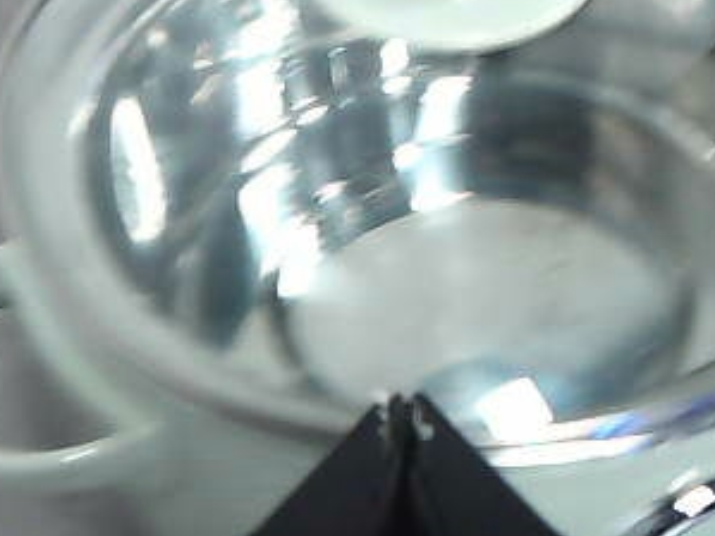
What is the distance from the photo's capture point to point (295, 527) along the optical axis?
0.320 feet

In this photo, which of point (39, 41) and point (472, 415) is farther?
point (472, 415)

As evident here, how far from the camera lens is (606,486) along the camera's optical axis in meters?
0.211

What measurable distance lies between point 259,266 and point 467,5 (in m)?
0.147

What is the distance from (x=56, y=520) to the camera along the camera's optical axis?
359 millimetres

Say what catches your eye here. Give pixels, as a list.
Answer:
- closed lid (460,137)

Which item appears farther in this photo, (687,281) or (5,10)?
(5,10)

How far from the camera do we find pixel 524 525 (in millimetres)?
97

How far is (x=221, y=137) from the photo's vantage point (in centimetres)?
34.0

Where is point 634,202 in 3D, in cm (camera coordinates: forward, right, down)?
(35.3, 9.1, -2.2)

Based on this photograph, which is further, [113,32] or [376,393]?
[376,393]

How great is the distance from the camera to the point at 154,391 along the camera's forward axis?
0.727 ft

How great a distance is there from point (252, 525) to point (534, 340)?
134mm

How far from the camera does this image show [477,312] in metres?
0.356

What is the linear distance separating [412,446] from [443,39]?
0.435ft

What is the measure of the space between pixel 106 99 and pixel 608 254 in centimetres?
16.8

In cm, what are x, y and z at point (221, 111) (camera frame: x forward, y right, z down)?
(34.1, -4.3, -4.9)

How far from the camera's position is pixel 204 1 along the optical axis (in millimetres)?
336
